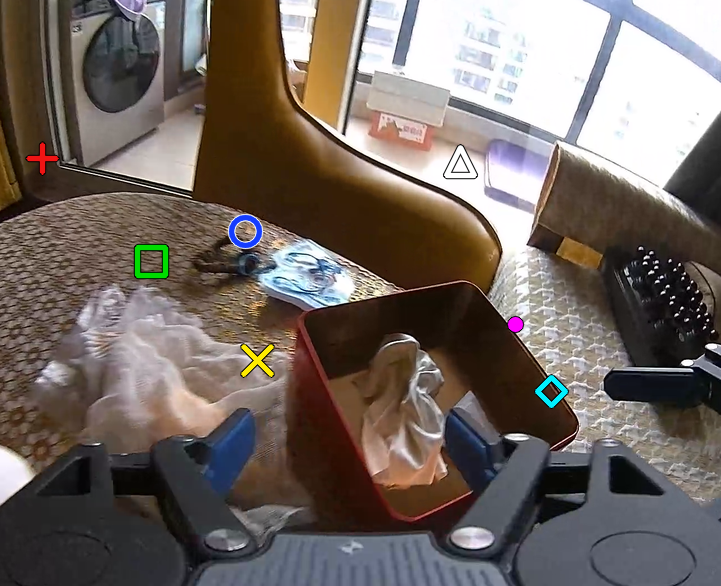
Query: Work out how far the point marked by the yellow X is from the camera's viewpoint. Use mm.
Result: About 352 millimeters
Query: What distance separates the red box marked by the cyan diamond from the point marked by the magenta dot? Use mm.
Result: About 251 millimeters
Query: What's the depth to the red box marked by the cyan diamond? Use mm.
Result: About 309 millimeters
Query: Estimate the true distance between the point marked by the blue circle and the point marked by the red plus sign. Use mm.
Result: About 1292 millimeters
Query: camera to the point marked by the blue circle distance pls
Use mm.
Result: About 480 millimeters
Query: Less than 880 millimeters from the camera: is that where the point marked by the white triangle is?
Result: No
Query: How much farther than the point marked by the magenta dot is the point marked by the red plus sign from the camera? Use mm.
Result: About 596 millimeters
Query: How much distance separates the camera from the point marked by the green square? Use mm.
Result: About 415 millimeters
